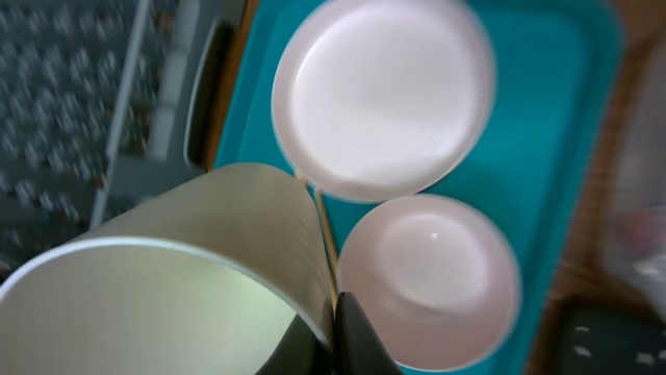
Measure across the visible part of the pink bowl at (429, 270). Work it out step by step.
Physical size ≈ 12.0 cm
Edge pixels: (379, 206), (490, 353)
Size in pixels = sqrt((490 - 379)^2 + (353 - 206)^2) = 184 px
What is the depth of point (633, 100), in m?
0.232
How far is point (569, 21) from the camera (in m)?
0.249
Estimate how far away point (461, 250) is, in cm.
25.8
